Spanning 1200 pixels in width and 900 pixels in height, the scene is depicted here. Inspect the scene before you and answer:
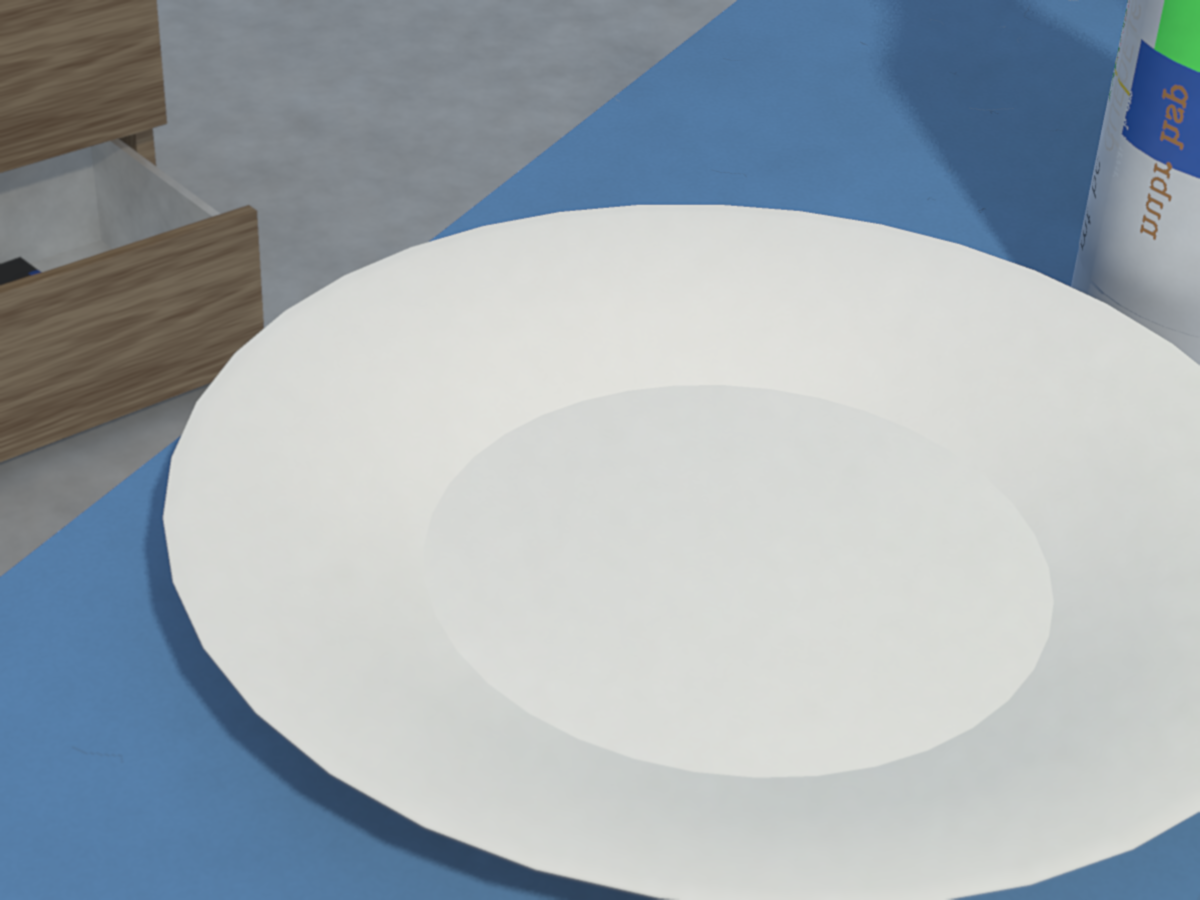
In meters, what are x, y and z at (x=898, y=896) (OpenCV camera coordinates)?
(0.034, 0.051, 0.234)

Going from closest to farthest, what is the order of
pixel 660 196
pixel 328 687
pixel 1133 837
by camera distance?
pixel 1133 837 < pixel 328 687 < pixel 660 196

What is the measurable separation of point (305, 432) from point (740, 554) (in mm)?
68

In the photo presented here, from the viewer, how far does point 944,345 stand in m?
0.345

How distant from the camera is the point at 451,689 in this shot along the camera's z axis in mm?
276

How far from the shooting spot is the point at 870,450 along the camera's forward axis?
1.090ft

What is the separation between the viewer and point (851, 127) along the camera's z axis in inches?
17.21

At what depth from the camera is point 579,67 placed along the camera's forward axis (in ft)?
7.688

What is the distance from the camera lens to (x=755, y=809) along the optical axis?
25.7 centimetres

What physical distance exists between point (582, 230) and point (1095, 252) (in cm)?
8.8

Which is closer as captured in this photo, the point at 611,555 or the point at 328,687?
the point at 328,687

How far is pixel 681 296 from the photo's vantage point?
354 millimetres

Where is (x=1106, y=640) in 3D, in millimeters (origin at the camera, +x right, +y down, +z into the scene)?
(71, 27, 290)

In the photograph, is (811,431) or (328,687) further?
(811,431)

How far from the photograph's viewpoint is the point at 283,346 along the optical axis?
0.324m

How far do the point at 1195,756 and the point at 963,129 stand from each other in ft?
0.689

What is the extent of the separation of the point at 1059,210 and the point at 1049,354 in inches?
3.15

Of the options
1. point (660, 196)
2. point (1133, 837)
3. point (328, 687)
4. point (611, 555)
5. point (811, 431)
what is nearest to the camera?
point (1133, 837)

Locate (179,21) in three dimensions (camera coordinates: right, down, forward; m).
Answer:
(-0.488, -0.497, 2.399)

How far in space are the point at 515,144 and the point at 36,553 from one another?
190.2 cm

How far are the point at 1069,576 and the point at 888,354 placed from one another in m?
0.058

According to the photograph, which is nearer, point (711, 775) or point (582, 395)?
point (711, 775)

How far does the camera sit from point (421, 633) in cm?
28.7
